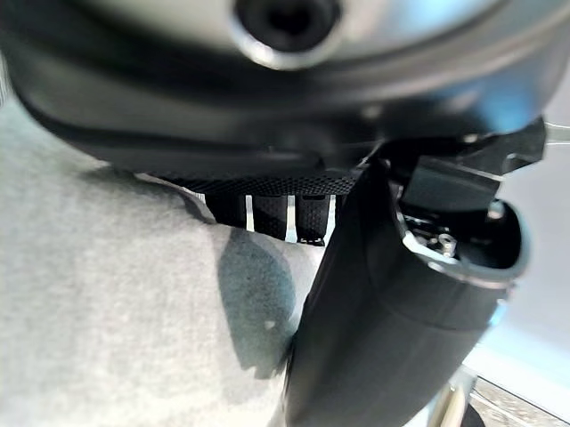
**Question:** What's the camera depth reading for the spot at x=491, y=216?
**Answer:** 0.07 metres.

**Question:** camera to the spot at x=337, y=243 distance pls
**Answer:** 0.08 metres.

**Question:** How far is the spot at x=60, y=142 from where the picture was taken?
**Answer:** 0.07 metres.

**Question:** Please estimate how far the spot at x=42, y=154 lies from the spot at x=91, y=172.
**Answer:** 0.01 metres.

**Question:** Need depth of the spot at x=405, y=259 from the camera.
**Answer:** 0.06 metres.

